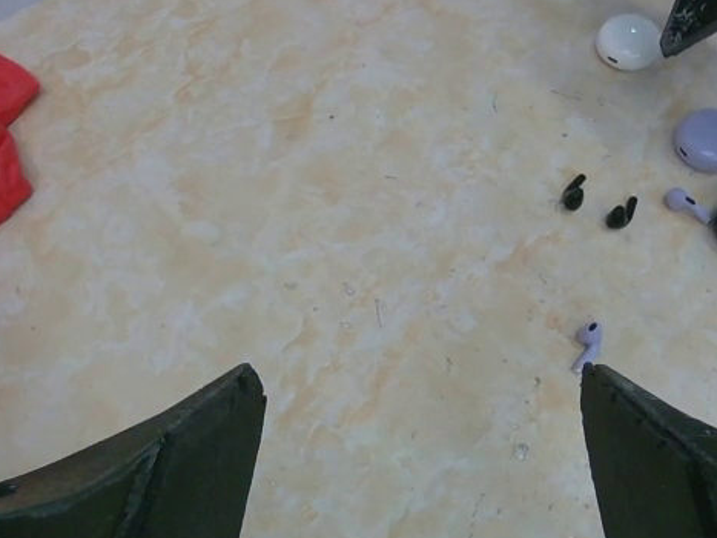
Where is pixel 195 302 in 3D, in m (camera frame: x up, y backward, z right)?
(-0.022, -0.396, -0.103)

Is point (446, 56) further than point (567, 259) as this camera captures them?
Yes

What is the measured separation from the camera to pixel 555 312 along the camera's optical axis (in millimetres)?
367

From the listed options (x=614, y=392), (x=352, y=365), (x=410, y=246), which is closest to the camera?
(x=614, y=392)

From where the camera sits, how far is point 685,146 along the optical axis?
0.403 metres

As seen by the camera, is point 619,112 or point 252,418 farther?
point 619,112

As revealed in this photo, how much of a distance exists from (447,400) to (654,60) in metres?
0.322

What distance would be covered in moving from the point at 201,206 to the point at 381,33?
8.13 inches

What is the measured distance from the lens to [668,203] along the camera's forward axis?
395mm

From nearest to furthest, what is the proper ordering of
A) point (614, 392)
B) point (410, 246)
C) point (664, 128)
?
point (614, 392)
point (410, 246)
point (664, 128)

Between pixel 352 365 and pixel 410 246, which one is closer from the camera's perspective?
pixel 352 365

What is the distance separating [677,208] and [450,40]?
0.733 feet

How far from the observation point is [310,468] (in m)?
0.338

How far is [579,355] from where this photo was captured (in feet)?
1.157

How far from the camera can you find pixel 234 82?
0.486 metres

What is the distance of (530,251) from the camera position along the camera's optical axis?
1.279 feet

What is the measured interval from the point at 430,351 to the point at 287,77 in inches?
9.91

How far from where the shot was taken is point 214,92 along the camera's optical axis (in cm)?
48.2

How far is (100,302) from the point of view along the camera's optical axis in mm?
403

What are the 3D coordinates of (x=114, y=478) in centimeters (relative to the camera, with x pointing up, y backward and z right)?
(-2.9, -8.4, -3.4)

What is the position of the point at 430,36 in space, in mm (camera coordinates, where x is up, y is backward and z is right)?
(188, -492, 59)

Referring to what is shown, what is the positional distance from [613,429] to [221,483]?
0.081 metres

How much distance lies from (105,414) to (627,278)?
13.12 inches
